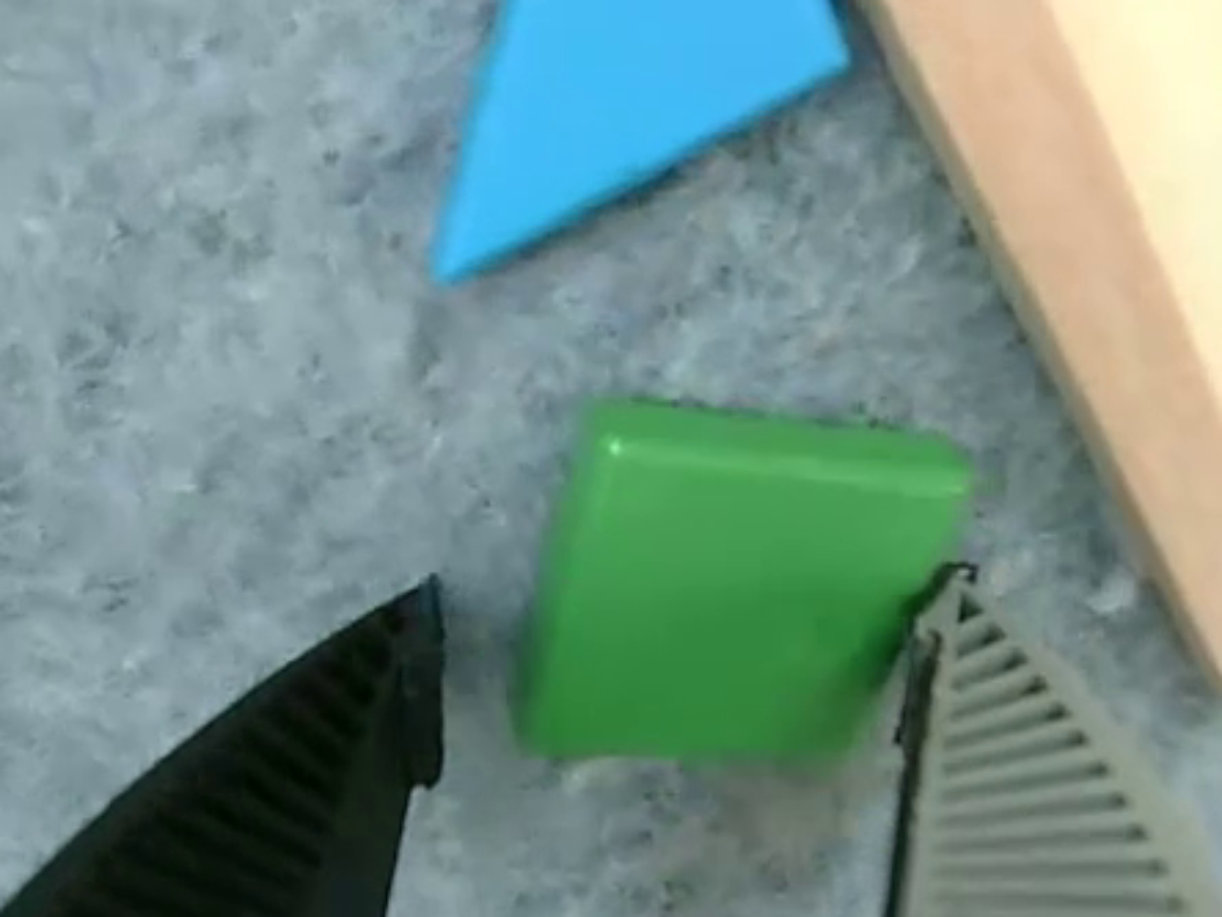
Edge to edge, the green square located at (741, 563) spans 3.4 cm.
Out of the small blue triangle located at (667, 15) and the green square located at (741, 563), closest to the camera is the small blue triangle.
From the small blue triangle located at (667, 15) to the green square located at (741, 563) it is 4.8 cm.
